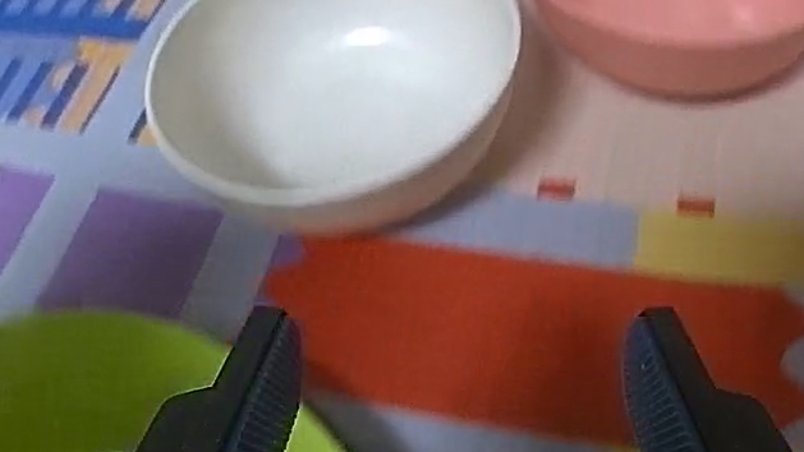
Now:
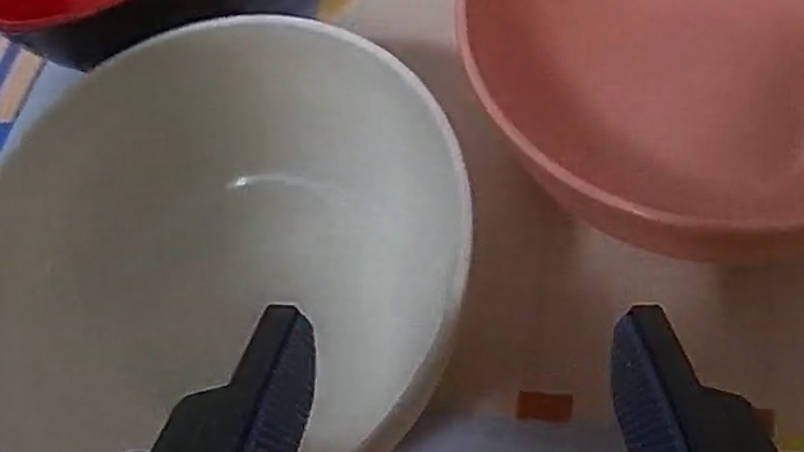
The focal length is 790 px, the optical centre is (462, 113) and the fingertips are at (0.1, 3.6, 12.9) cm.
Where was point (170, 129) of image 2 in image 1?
out of view
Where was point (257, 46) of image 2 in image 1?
out of view
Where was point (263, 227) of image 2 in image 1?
[367, 70]
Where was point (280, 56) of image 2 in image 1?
out of view
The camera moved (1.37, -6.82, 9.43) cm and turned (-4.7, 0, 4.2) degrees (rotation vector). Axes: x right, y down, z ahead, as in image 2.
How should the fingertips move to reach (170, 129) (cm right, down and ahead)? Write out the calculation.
In image 1: out of view, so can't triangulate
Depth: about 20.0 cm
Right of the camera: about -7.8 cm
Down from the camera: about 0.4 cm
Offset = (right, down, depth) - fingertips = (-7.8, 0.4, 20.0) - (0.1, 3.6, 12.9) = (-7.9, -3.2, 7.1) cm
Between the fingers? no
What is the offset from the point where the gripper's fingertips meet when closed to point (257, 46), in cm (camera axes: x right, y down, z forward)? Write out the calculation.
In image 1: out of view, so can't triangulate
Depth: about 19.4 cm
Right of the camera: about -5.2 cm
Down from the camera: about -1.7 cm
Offset = (right, down, depth) - fingertips = (-5.2, -1.7, 19.4) - (0.1, 3.6, 12.9) = (-5.3, -5.3, 6.5) cm
Between the fingers? no
